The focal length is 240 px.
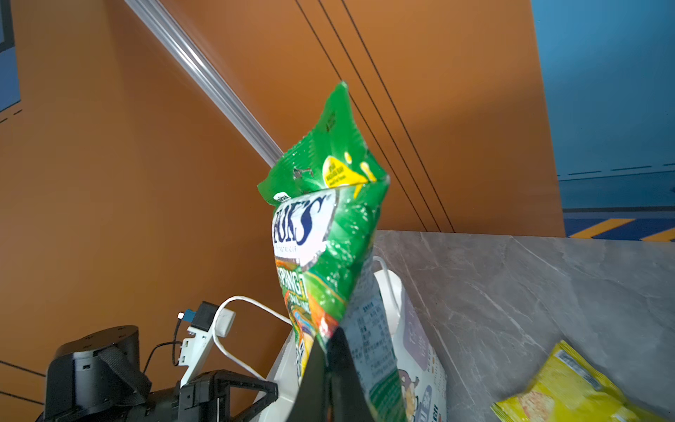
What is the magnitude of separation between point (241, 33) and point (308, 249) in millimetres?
560

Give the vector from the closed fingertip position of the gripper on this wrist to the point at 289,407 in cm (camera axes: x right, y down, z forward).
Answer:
(-5.2, 19.8, 21.6)

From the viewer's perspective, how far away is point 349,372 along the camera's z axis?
6.9cm

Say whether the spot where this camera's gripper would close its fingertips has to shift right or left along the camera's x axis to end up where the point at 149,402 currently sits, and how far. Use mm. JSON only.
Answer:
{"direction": "left", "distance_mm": 201}

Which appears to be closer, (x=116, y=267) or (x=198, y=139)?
(x=116, y=267)

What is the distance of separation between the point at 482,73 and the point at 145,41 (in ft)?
2.289

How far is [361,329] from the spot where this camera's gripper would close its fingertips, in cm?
1.5

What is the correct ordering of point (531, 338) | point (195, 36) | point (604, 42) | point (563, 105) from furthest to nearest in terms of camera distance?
point (195, 36)
point (531, 338)
point (563, 105)
point (604, 42)

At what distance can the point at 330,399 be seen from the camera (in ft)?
0.213

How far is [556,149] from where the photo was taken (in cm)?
36.0

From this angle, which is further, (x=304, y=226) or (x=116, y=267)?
(x=116, y=267)

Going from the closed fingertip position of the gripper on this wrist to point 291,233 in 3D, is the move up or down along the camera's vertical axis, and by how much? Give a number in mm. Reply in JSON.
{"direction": "up", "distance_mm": 40}

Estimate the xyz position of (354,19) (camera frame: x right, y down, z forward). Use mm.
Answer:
(39, -270, 367)

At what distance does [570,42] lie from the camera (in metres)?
0.274

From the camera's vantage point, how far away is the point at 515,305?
17.15 inches

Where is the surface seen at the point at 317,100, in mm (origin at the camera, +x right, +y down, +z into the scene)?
(-27, -214, 519)

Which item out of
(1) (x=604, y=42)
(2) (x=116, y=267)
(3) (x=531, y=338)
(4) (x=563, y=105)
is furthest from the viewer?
(2) (x=116, y=267)

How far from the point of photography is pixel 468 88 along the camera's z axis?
359 mm

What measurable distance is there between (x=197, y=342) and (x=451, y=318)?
461mm

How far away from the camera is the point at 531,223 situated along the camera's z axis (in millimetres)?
477

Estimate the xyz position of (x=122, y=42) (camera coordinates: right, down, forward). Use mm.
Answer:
(-454, -333, 518)

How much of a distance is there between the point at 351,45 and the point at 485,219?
44.3cm

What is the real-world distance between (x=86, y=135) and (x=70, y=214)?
0.491 feet

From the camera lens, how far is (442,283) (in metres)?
0.545

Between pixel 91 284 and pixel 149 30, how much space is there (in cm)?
53.9

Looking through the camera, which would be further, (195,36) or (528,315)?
(195,36)

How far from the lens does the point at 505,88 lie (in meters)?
0.335
